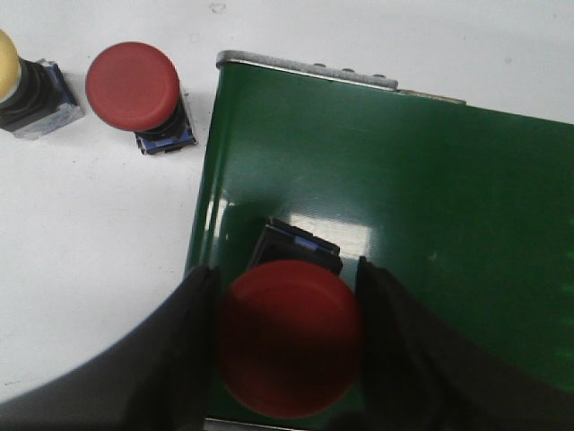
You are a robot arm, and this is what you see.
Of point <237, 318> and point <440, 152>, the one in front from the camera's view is point <237, 318>.
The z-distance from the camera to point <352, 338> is 11.0 cm.
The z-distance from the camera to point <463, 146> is 19.9 cm.
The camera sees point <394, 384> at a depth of 9.3 cm.
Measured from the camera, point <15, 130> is 23.1 cm away.
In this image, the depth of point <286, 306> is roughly 10.9 cm.
